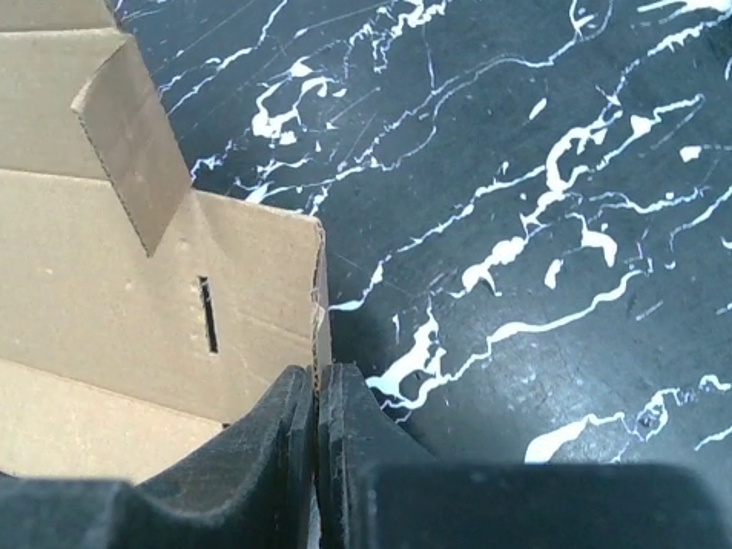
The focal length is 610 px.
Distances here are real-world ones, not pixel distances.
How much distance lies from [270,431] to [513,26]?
224 millimetres

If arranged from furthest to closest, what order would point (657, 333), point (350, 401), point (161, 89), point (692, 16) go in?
1. point (161, 89)
2. point (692, 16)
3. point (657, 333)
4. point (350, 401)

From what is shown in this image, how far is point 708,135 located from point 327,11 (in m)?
0.171

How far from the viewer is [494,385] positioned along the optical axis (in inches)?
8.90

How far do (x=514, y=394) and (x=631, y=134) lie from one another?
111 mm

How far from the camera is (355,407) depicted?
0.109 m

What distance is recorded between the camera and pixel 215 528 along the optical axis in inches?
1.86

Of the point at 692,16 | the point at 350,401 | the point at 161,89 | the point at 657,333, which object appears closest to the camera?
the point at 350,401

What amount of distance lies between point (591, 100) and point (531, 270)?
74 millimetres

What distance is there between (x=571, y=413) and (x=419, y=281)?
7.6 cm

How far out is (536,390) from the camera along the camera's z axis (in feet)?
0.729

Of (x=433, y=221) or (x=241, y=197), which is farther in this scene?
(x=241, y=197)

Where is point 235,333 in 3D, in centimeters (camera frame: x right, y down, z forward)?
(-5.0, 2.3, 23.1)

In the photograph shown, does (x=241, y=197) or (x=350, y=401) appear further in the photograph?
(x=241, y=197)

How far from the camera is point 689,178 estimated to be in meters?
0.229

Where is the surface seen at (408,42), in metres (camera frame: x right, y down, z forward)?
(0.019, -0.102, 0.272)

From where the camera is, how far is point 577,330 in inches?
8.83

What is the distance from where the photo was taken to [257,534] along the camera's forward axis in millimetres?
69

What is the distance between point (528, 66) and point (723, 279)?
0.113 meters

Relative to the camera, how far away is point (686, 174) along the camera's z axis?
0.753 ft

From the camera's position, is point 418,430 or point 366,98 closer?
point 418,430

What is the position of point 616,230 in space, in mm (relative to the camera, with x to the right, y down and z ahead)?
(94, -16, 230)

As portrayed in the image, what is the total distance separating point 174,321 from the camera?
0.792 feet
